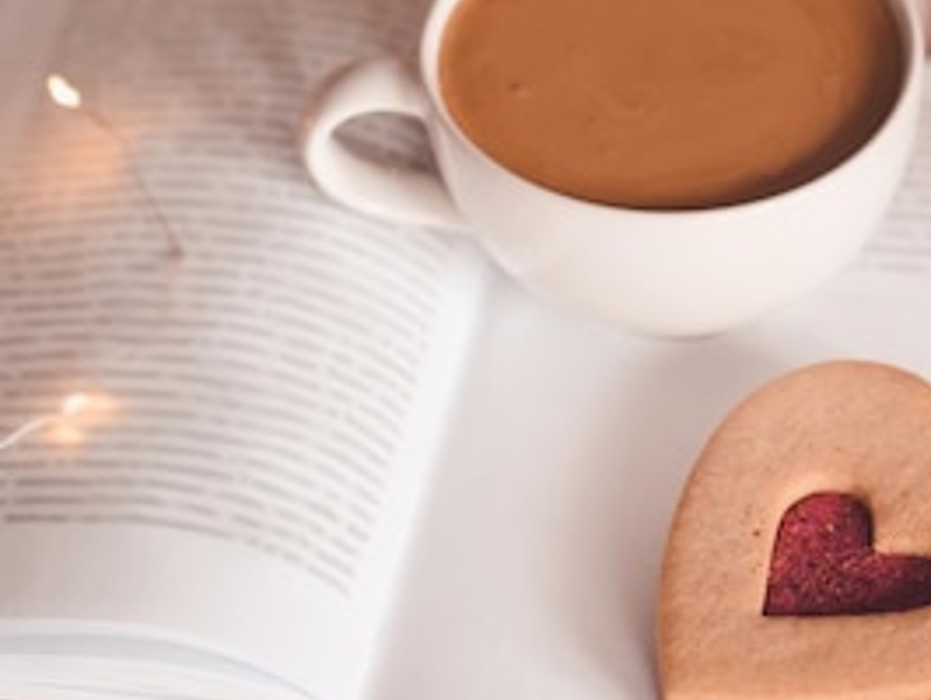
(1) open gripper how much for the mug handle at (358, 169)? [centimetres] Leave out the unit.
Solution: 3.1
